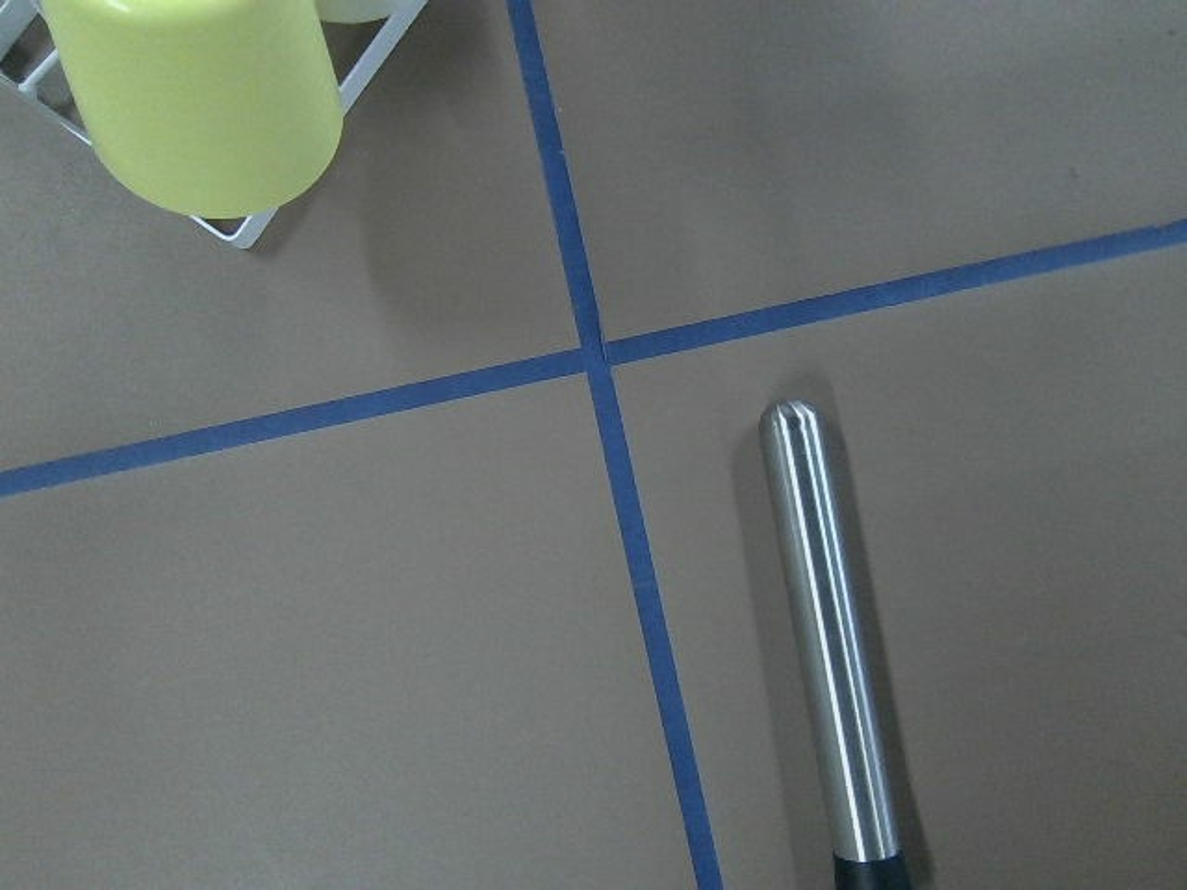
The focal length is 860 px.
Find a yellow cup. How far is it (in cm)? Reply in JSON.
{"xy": [208, 97], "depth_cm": 22.3}
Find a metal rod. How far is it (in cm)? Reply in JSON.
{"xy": [850, 761], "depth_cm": 32.7}
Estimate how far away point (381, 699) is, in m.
0.34
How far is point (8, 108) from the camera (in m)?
0.35
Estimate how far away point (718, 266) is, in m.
0.35
